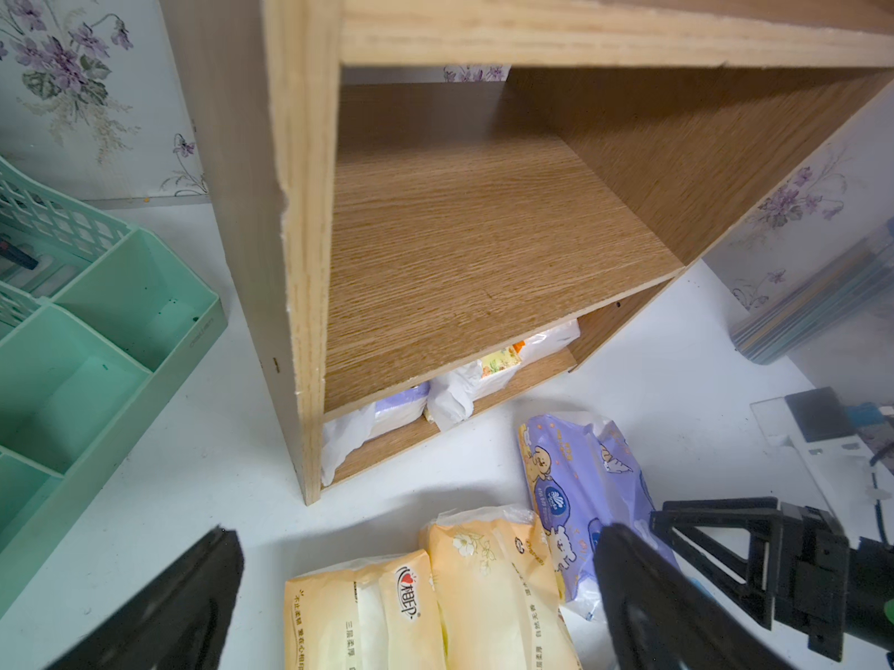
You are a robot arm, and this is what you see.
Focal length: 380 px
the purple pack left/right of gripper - right
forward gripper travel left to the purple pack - 18.0 centimetres
